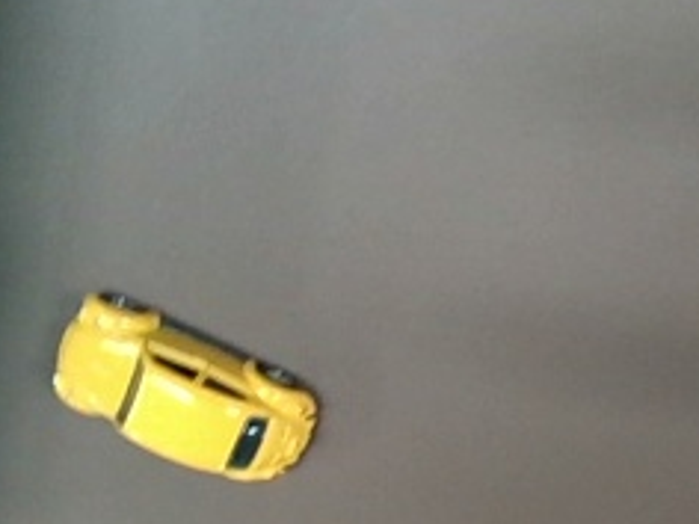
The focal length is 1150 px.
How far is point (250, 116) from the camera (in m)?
0.445
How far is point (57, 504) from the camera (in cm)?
50.2
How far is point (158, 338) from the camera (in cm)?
46.1
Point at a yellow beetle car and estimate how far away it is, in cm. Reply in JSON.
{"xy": [188, 395], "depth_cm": 45.6}
